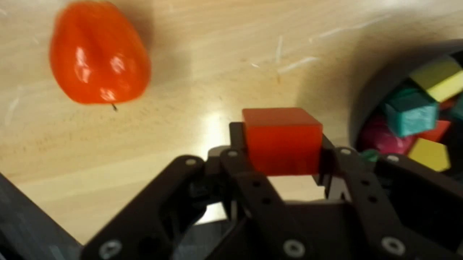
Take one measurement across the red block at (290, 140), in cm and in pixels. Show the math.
Real size ≈ 4.0 cm
Endpoints: (244, 142), (322, 140)
Size in the image = √((322 - 244)² + (142 - 140)²) = 78 px
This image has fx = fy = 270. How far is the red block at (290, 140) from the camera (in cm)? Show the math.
Depth = focal length × real size / size in the image = 270 × 4.0 / 78 = 13.8 cm
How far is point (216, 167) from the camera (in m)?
0.122
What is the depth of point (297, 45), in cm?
26.5
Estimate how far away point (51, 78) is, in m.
0.273
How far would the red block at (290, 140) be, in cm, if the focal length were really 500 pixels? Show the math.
Depth = focal length × real size / size in the image = 500 × 4.0 / 78 = 25.6 cm
